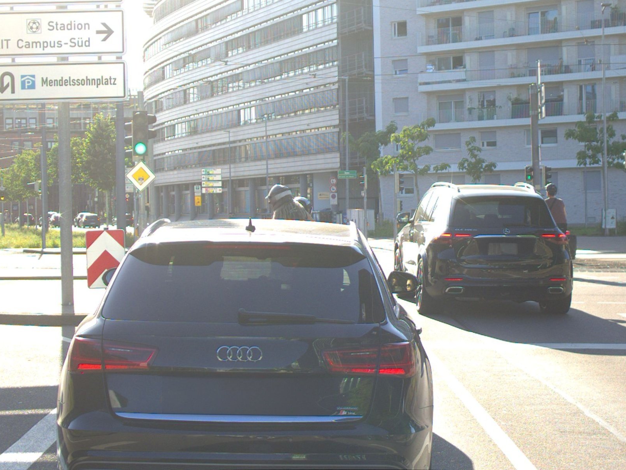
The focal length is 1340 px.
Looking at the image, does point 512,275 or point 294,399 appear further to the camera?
point 512,275

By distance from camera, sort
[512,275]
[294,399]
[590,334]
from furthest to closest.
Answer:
[512,275]
[590,334]
[294,399]

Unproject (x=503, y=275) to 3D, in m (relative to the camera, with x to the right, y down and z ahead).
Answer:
(2.39, 0.51, 16.82)

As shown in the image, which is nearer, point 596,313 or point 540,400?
point 540,400

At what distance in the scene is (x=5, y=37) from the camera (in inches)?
730

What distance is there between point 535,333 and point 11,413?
24.9 ft

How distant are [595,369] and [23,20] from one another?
388 inches

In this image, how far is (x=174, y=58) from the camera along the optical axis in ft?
60.9

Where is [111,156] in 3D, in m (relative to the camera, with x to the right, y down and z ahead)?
(-10.69, -4.14, 71.08)

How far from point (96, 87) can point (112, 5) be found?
1144 millimetres

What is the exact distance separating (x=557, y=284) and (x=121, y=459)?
11619 millimetres

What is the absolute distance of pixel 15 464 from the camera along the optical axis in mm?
7959

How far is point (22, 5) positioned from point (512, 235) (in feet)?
24.4

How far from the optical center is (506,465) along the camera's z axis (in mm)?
7994

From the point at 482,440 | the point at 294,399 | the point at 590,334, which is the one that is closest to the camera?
the point at 294,399

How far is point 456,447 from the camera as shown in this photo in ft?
28.3

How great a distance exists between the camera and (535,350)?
1413 centimetres

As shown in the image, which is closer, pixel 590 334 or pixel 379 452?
pixel 379 452

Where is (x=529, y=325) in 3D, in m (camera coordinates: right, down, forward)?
(2.71, 1.12, 16.77)

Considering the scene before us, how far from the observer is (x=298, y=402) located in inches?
236

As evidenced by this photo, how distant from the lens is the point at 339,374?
597 cm

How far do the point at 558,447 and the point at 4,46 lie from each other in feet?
39.9

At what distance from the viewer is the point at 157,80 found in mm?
18504
